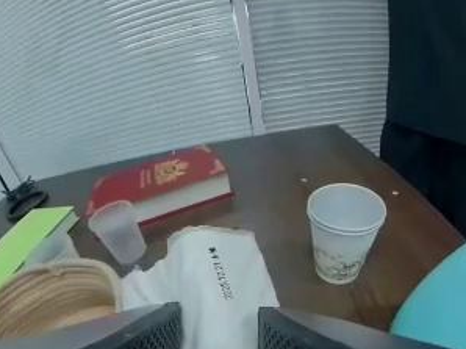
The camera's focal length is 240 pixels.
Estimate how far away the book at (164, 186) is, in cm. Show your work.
Actual span ≈ 26.3 cm
Opposite edges: (85, 213), (224, 167)
Apparent span = √((224 − 85)² + (213 − 167)²) = 146 px
Distance = focal length × actual span / apparent span = 240 × 26.3 / 146 = 43.2 cm
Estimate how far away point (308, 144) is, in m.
0.560
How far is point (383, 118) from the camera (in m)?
0.720
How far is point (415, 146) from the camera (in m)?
0.427
